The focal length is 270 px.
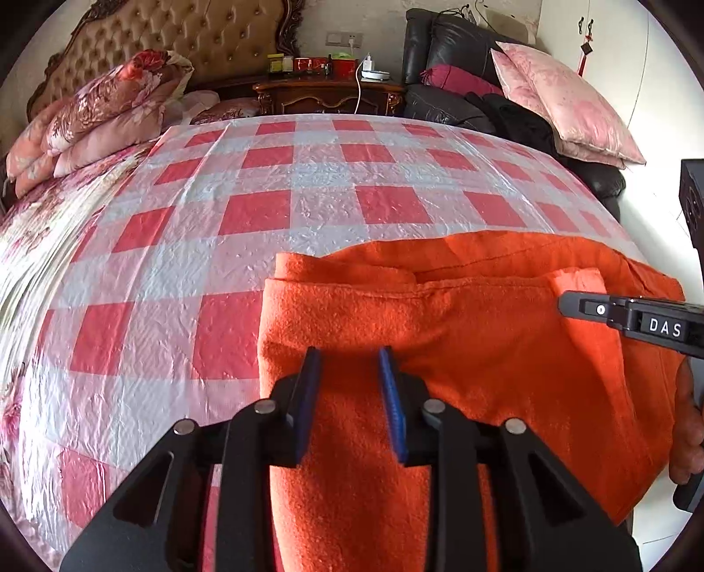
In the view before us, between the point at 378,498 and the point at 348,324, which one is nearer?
the point at 378,498

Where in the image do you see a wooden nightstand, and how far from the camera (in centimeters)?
[330,94], 79.2 centimeters

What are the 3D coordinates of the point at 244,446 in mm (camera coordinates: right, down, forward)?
(-27, 40, 58)

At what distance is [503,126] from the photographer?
1.942 ft

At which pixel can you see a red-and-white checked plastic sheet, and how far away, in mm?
(281, 185), 226 mm

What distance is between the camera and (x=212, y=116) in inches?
30.25

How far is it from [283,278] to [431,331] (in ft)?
0.244

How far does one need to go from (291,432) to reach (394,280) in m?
0.090

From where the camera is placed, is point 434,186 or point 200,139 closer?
point 434,186

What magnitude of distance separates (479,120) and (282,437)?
769 mm

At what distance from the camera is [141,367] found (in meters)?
0.115

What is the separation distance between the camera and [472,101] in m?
0.652

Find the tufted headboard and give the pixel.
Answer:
(185, 39)

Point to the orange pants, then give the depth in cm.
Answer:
(475, 334), 12.9 cm

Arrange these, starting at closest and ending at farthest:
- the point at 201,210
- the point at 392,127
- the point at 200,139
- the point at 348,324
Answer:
the point at 348,324 → the point at 201,210 → the point at 200,139 → the point at 392,127

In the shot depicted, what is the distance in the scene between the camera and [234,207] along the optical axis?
0.202m

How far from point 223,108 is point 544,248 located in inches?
46.63

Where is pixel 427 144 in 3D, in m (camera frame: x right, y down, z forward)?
(0.103, -0.199, 0.326)

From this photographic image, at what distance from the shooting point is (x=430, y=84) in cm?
76.4

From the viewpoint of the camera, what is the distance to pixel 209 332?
133 millimetres

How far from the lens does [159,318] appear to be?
13.4 cm
